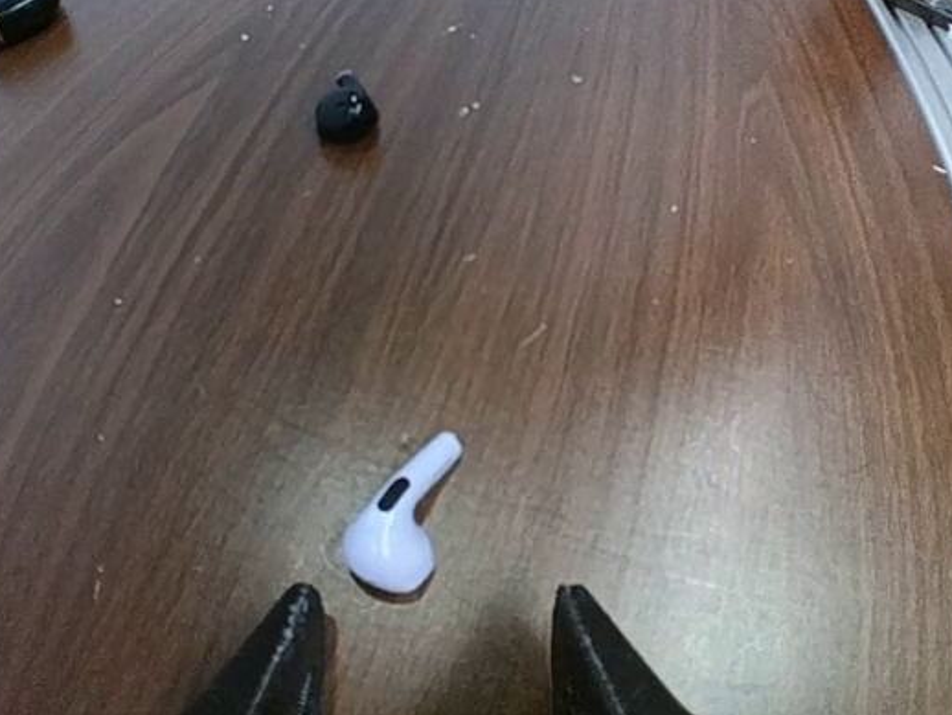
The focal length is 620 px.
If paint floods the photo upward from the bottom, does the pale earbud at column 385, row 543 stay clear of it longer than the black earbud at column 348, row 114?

No

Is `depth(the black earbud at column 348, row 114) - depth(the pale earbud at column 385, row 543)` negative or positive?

Positive

